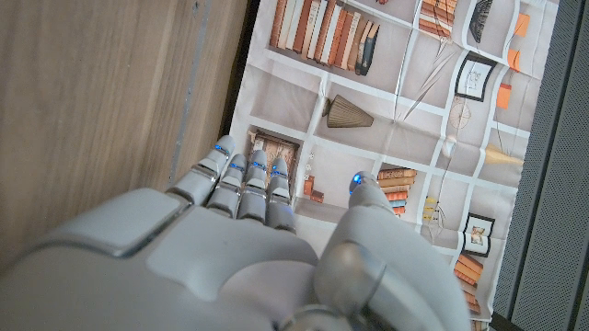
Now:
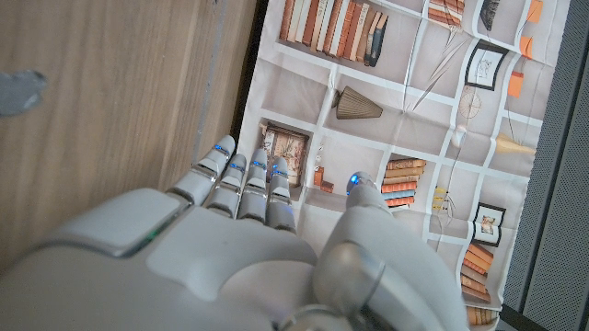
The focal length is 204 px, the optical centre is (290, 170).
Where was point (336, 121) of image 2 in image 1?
[327, 130]
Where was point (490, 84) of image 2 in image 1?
[479, 95]
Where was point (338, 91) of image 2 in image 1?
[328, 99]
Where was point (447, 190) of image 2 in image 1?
[438, 200]
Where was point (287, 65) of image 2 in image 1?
[277, 72]
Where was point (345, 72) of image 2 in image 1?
[336, 80]
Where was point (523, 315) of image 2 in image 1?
[511, 323]
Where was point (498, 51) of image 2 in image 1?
[487, 63]
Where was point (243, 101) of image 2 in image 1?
[232, 107]
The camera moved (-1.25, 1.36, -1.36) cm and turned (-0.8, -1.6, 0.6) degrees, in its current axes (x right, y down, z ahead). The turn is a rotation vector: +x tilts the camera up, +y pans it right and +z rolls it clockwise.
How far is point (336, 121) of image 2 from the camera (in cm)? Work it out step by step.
Match in image 1: (327, 130)
Lens distortion: small
Corrected for the turn = (327, 130) rotated by (0.8, 1.6, -0.6) degrees = (333, 126)
Disparity in y = 126 − 121 = 5 px, too small to triangulate
Depth by eye ≈ 52.6 cm
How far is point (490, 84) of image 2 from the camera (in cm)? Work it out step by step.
Match in image 1: (479, 95)
Lens distortion: small, but non-square pixels can throw off triangulation
Depth by eye ≈ 56.6 cm
